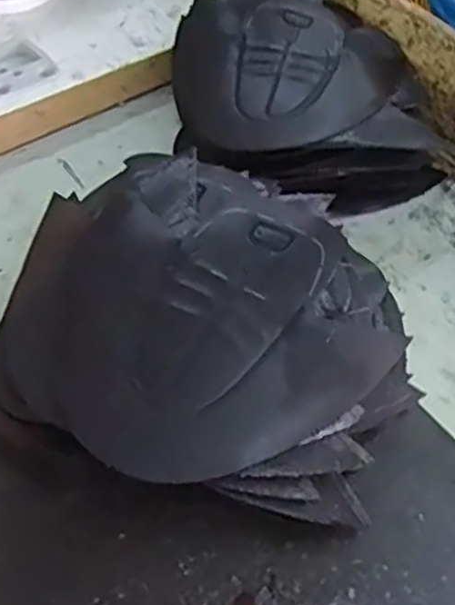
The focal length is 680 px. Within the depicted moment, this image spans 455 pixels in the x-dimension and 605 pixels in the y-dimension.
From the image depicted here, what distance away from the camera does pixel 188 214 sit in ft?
1.420

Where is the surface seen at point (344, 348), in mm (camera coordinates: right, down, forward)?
(69, 27, 394)

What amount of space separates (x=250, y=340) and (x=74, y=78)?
362mm

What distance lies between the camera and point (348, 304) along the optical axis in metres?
0.403

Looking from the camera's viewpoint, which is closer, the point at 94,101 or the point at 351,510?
the point at 351,510

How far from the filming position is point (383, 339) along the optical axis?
0.404m

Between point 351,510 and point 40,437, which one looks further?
point 40,437

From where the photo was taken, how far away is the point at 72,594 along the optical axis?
0.371 metres

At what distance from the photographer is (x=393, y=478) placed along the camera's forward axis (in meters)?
0.401

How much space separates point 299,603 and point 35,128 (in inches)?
17.89

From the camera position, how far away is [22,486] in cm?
41.0

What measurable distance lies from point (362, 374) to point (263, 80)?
28.3 cm

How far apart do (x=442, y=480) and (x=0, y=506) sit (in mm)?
257

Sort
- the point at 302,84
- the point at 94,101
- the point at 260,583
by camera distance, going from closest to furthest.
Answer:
1. the point at 260,583
2. the point at 302,84
3. the point at 94,101

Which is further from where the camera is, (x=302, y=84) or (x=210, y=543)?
(x=302, y=84)

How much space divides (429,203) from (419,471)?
26.6cm

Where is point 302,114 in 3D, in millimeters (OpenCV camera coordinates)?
(61, -153, 538)

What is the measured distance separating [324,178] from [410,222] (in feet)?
0.303

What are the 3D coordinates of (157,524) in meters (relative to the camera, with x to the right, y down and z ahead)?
(-0.038, 0.124, 0.389)

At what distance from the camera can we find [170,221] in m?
0.427

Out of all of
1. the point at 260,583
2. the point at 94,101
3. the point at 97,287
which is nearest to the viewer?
the point at 260,583

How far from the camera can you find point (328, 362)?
388 mm

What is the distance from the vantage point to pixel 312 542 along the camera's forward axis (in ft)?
1.257
